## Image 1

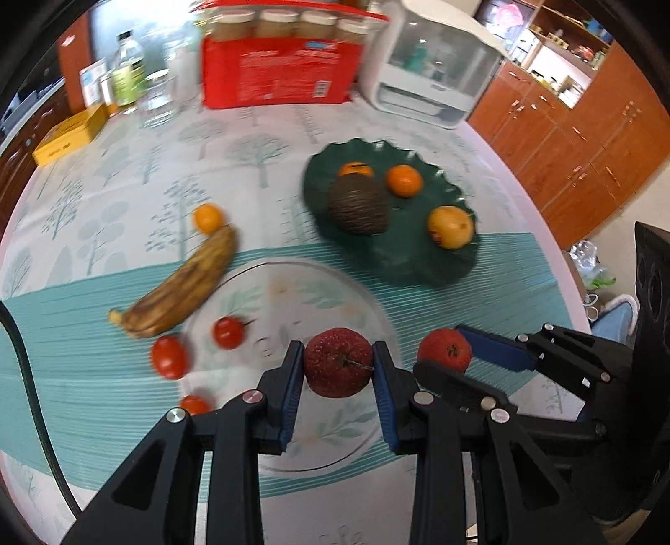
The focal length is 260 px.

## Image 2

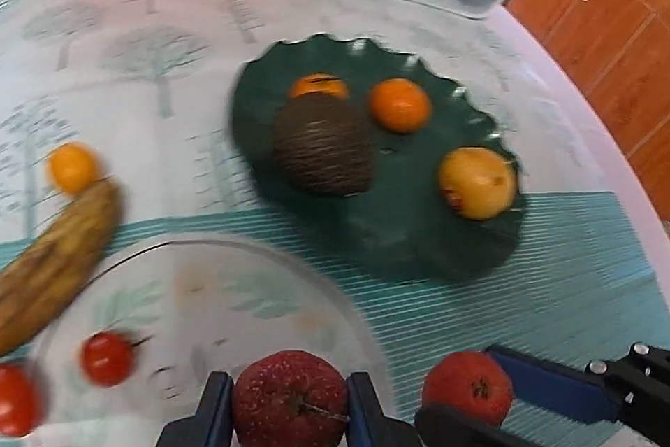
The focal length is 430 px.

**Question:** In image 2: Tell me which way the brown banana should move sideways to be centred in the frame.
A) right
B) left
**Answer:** A)

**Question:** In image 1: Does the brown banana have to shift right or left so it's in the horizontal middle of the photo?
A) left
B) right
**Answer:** B)

